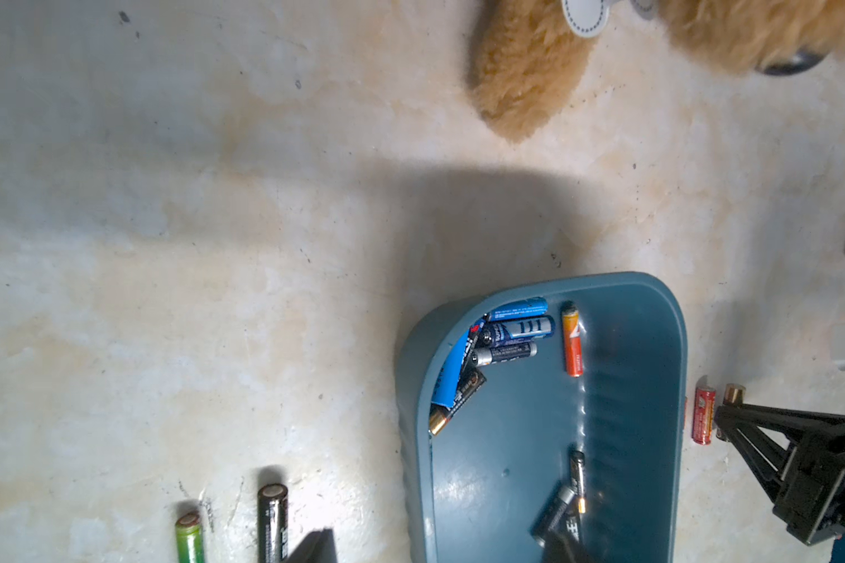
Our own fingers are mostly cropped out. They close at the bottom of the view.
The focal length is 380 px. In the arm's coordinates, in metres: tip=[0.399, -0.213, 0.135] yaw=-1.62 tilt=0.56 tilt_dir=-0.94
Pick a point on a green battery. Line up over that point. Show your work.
Green battery: pixel (189, 528)
Where the gripper would land: (351, 410)
Error right in the picture ≈ -0.074 m
Error up in the picture ≈ -0.039 m
Picture right, in the arm's axes = (cos(yaw), sin(yaw)) = (cos(-1.62), sin(-1.62)) = (-0.049, -0.999)
Picture up, in the arm's axes = (-sin(yaw), cos(yaw)) = (0.999, -0.049)
Move = error right × picture right + error up × picture up = -0.074 × (-0.049, -0.999) + (-0.039) × (0.999, -0.049) = (-0.035, 0.076) m
Target = tip + move = (0.399, -0.213) + (-0.035, 0.076) = (0.364, -0.137) m
Length of the move = √((-0.035)² + 0.076²) = 0.084 m
Lined up already (within 0.02 m)? 0.084 ≥ 0.02, so no
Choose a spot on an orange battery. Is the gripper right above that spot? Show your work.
Orange battery: pixel (569, 317)
Where the gripper would land: (351, 410)
Error right in the picture ≈ 0.138 m
Error up in the picture ≈ 0.043 m
Picture right, in the arm's axes = (cos(yaw), sin(yaw)) = (cos(-1.62), sin(-1.62)) = (-0.049, -0.999)
Picture up, in the arm's axes = (-sin(yaw), cos(yaw)) = (0.999, -0.049)
Move = error right × picture right + error up × picture up = 0.138 × (-0.049, -0.999) + 0.043 × (0.999, -0.049) = (0.036, -0.140) m
Target = tip + move = (0.399, -0.213) + (0.036, -0.140) = (0.435, -0.353) m
Length of the move = √(0.036² + (-0.140)²) = 0.145 m
Lined up (within 0.02 m)? 0.145 ≥ 0.02, so no
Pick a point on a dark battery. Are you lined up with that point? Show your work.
Dark battery: pixel (274, 494)
Where the gripper would land: (351, 410)
Error right in the picture ≈ -0.039 m
Error up in the picture ≈ -0.031 m
Picture right, in the arm's axes = (cos(yaw), sin(yaw)) = (cos(-1.62), sin(-1.62)) = (-0.049, -0.999)
Picture up, in the arm's axes = (-sin(yaw), cos(yaw)) = (0.999, -0.049)
Move = error right × picture right + error up × picture up = -0.039 × (-0.049, -0.999) + (-0.031) × (0.999, -0.049) = (-0.029, 0.040) m
Target = tip + move = (0.399, -0.213) + (-0.029, 0.040) = (0.370, -0.173) m
Length of the move = √((-0.029)² + 0.040²) = 0.049 m
Lined up (within 0.02 m)? 0.049 ≥ 0.02, so no
